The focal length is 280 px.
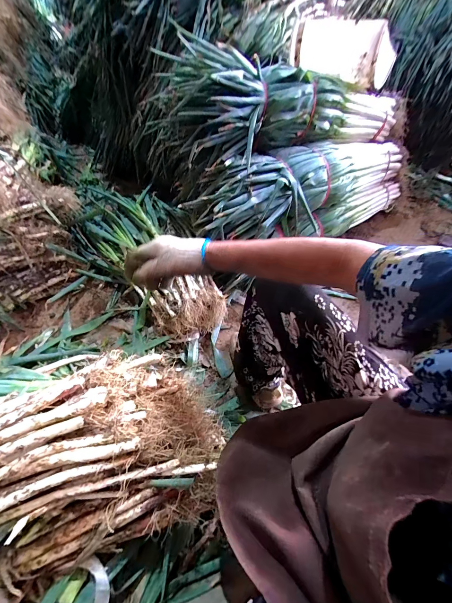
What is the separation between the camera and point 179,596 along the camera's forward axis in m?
0.488

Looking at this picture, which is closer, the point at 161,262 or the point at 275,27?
the point at 161,262

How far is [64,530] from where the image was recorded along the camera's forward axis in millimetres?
425

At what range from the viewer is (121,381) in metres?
0.515

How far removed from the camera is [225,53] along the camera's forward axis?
809 millimetres

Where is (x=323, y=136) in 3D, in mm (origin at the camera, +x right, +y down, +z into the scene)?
(364, -620, 1054)

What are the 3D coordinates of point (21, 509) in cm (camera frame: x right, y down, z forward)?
(-28.4, 28.9, 37.7)

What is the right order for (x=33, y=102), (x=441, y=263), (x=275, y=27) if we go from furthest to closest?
(x=33, y=102), (x=275, y=27), (x=441, y=263)

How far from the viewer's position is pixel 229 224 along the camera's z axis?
0.877 m

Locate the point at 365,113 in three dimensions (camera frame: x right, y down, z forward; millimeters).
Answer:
(538, -723, 1087)

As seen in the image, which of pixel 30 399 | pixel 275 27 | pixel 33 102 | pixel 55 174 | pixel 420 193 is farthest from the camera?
pixel 33 102

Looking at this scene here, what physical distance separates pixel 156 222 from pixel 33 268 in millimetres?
483

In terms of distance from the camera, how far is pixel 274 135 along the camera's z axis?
0.980 metres

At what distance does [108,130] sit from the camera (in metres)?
1.557

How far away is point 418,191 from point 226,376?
1366mm

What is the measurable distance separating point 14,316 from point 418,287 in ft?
4.001

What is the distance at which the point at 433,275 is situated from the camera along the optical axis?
0.856 feet

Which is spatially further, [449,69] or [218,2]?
[449,69]

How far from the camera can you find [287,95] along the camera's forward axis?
889mm

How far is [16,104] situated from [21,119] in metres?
0.062

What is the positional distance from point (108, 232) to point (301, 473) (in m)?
1.039

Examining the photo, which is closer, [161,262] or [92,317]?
[161,262]

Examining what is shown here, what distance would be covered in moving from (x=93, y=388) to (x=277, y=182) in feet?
2.531
